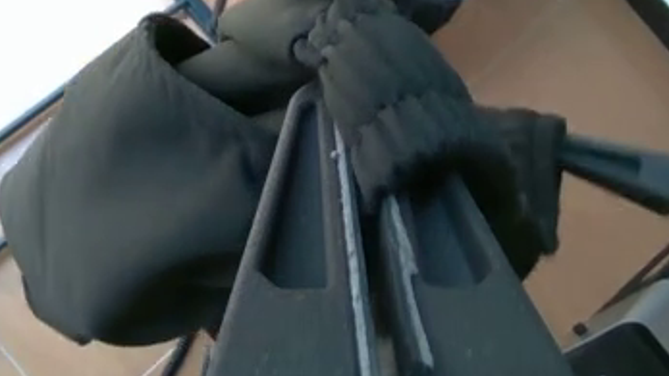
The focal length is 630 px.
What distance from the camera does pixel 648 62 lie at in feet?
5.551

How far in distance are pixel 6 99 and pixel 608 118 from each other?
142.1 centimetres

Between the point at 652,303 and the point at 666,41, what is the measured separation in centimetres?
142.9

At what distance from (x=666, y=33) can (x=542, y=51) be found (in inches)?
14.20

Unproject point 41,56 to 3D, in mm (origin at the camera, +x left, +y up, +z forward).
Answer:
(621, 277, 1286)

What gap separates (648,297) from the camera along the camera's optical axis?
1.719 ft

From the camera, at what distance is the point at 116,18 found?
4.393ft

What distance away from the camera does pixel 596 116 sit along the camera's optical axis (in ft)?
5.320

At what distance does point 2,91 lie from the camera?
1.242 m

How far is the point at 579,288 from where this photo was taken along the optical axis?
5.030 feet

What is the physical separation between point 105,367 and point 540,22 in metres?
1.297

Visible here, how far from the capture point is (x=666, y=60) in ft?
5.597

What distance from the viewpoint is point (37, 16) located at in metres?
1.291

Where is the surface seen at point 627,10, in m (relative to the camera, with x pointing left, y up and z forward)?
(-0.783, 0.476, 1.680)

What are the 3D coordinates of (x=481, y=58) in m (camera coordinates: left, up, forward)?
(-0.357, 0.317, 1.538)

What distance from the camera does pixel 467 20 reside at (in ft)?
5.041
